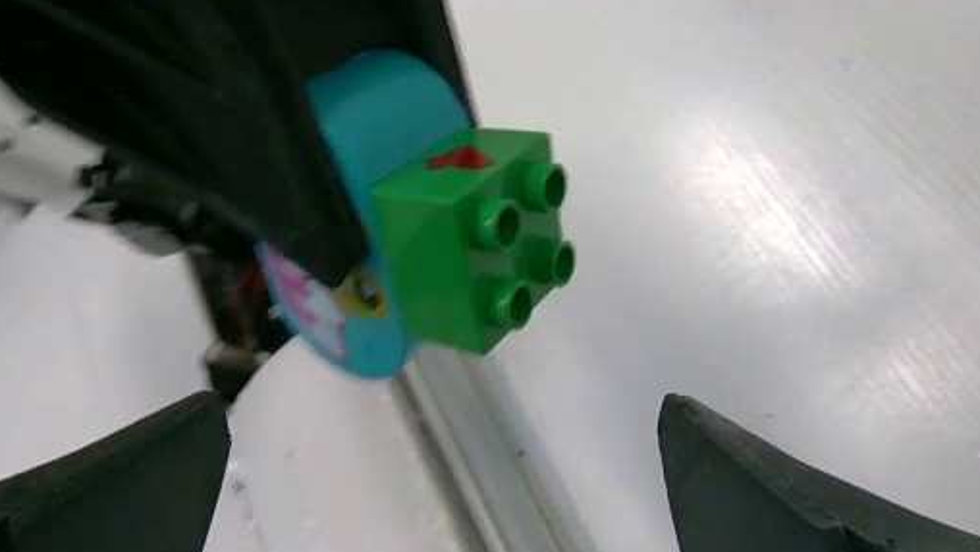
For the cyan-on-green lego, is its width over 2 inches? -> No
At what distance from the camera does the cyan-on-green lego appear? [inches] No need to be exact. -> 5
